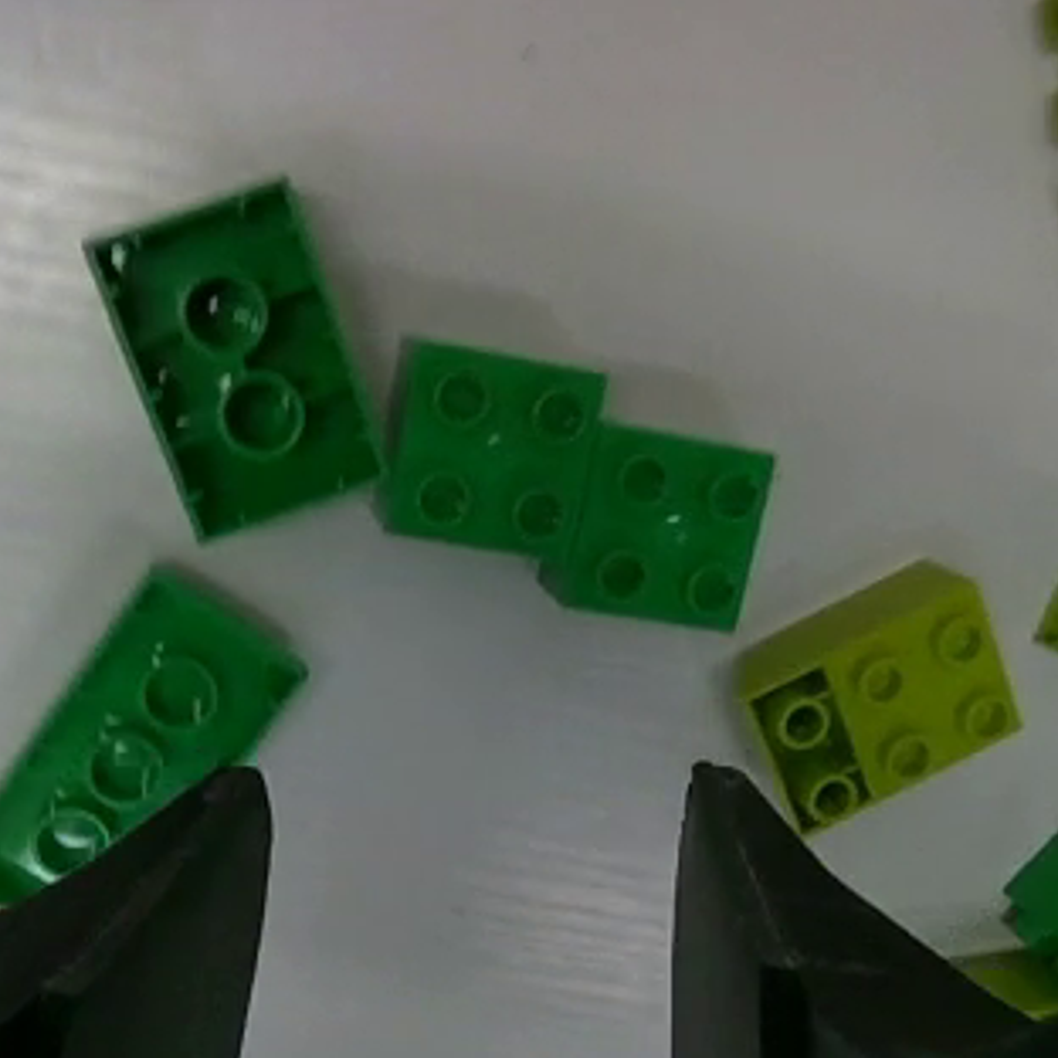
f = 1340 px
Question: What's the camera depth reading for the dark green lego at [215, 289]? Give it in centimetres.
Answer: 19.9 cm

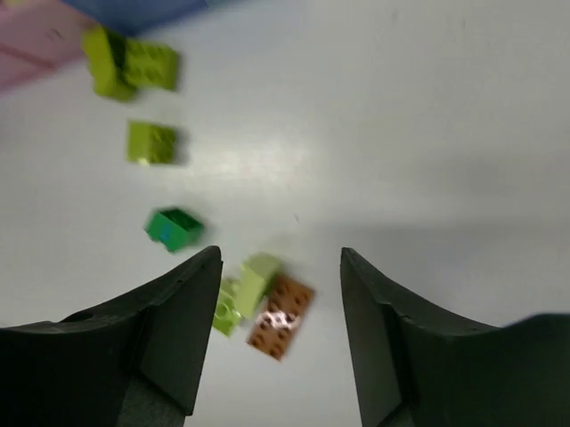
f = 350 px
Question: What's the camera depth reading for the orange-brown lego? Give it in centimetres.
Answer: 27.3 cm

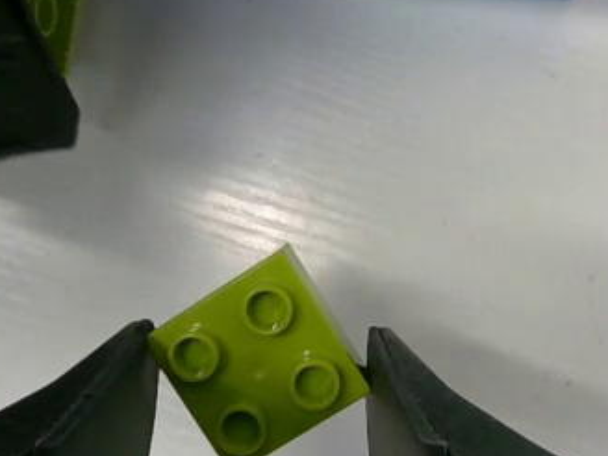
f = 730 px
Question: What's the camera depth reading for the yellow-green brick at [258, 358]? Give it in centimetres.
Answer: 13.3 cm

